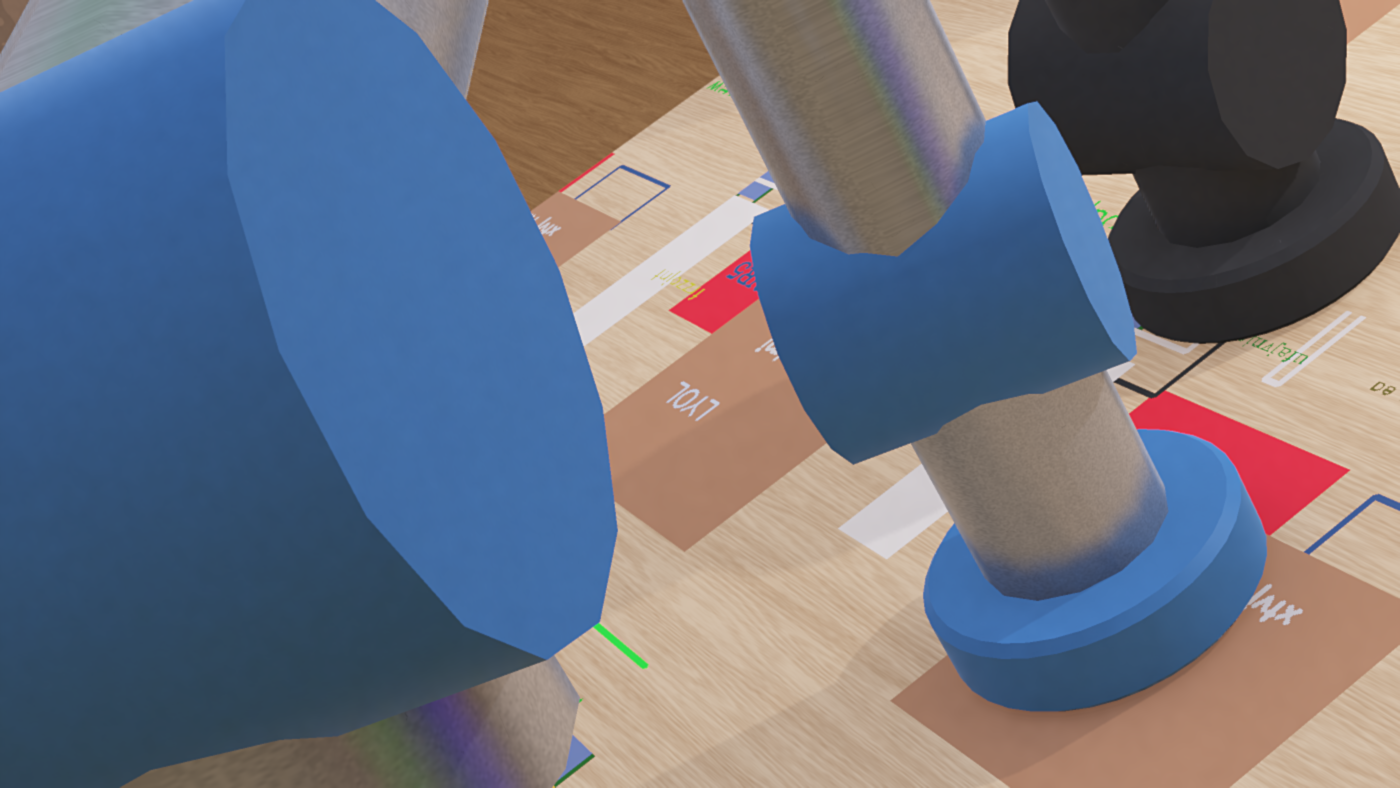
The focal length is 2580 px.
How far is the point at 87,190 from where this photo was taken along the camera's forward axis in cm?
31.2

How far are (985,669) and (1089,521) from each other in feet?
0.229

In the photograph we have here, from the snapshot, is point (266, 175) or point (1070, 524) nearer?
point (266, 175)

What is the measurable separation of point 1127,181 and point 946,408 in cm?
39.3

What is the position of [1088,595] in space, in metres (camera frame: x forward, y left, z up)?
(0.945, -0.142, -0.074)

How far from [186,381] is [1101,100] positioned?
0.810m

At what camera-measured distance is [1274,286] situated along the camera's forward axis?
1.077 meters

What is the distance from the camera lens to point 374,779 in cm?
35.0

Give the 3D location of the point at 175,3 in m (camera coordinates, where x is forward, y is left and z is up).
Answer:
(0.388, 0.079, 0.059)

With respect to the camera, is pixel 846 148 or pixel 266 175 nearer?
pixel 266 175

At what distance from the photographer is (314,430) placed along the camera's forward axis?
0.300 metres

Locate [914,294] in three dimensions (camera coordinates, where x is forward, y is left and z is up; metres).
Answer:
(0.881, -0.073, 0.034)

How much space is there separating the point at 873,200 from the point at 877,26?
59 mm

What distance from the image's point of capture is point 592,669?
113.5 cm

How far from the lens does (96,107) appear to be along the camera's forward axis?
0.319 metres

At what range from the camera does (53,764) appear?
13.12 inches

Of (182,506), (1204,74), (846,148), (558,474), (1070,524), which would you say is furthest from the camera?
(1204,74)

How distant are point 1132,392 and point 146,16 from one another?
0.773 metres

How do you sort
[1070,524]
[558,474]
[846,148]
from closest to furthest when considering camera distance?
1. [558,474]
2. [846,148]
3. [1070,524]

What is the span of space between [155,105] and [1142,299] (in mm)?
842

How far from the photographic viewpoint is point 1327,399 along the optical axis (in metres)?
1.035

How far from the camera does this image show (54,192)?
1.033 ft

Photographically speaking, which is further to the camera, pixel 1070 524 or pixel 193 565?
pixel 1070 524
